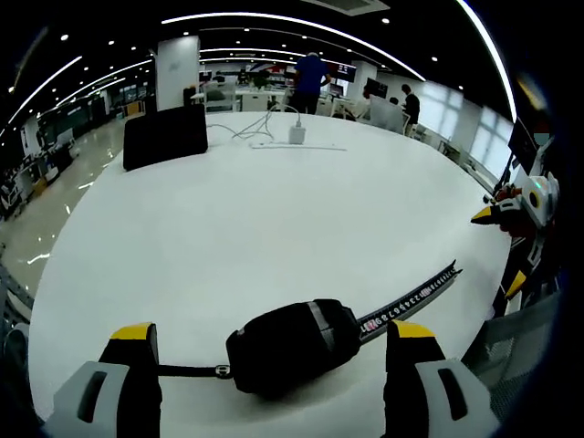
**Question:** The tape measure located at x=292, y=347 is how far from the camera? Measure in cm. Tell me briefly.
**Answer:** It's about 8.0 cm away.

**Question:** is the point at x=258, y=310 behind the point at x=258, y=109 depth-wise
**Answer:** no

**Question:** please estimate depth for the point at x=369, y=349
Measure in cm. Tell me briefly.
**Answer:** 14.9 cm, roughly.

